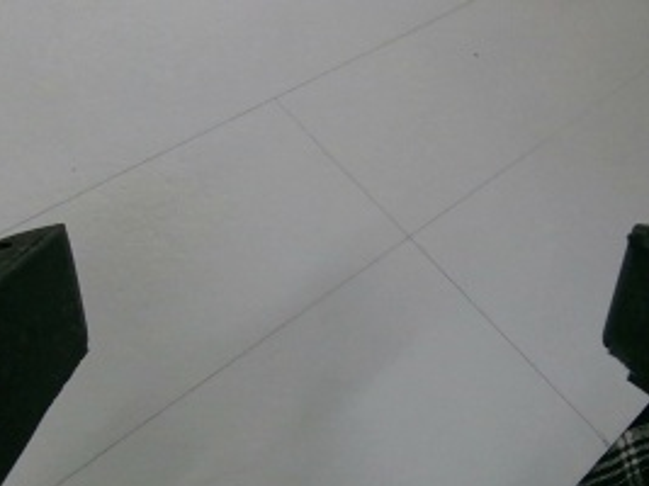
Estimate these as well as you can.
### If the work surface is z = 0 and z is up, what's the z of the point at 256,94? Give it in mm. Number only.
0

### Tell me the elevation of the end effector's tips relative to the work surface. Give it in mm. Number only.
89

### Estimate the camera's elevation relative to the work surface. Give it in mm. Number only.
182

